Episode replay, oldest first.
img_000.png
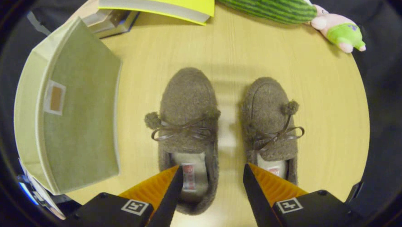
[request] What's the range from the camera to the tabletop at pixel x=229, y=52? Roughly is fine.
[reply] ~267 mm
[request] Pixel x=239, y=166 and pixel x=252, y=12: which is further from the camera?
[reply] pixel x=252, y=12
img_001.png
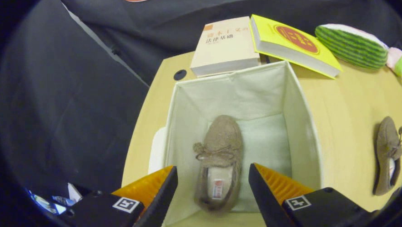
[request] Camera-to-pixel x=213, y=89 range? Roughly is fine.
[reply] ~255 mm
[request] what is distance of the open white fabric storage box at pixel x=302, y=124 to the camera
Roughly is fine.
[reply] ~164 mm
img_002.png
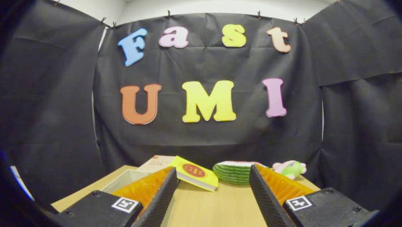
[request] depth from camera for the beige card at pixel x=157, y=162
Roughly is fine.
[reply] ~780 mm
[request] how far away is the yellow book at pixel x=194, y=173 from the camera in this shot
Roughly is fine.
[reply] ~674 mm
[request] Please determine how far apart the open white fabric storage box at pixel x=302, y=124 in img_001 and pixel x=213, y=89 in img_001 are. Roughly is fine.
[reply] ~162 mm
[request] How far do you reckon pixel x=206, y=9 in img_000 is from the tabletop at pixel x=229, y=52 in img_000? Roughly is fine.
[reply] ~130 mm
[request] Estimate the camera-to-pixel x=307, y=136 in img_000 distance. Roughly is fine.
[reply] ~226 mm
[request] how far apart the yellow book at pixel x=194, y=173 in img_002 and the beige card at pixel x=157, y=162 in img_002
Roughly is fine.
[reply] ~243 mm
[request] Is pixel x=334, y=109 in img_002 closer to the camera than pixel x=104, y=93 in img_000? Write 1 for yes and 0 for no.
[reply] 0
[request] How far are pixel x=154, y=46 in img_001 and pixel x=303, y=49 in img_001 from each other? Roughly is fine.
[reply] ~671 mm
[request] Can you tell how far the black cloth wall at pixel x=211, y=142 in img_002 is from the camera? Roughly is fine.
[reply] ~943 mm
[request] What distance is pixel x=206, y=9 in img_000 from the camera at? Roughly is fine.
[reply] ~243 mm
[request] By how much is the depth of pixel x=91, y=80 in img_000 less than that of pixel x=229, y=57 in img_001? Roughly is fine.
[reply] 131 mm
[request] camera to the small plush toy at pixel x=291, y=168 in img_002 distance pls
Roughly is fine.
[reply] ~544 mm
